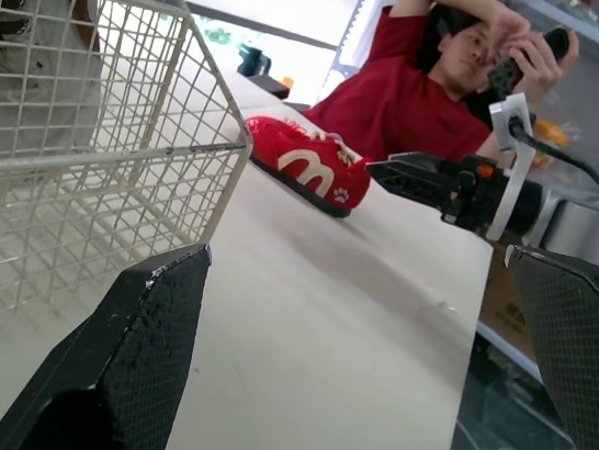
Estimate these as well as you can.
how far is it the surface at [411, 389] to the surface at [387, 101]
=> It's about 89.7 cm.
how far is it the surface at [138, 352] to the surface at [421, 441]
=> It's about 24.5 cm.
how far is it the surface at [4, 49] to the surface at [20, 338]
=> It's about 12.3 cm.
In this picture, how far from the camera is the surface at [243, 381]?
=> Maybe 23.5 cm.
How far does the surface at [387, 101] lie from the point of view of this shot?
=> Depth: 107.4 cm.
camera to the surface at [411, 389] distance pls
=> It's 29.5 cm away.
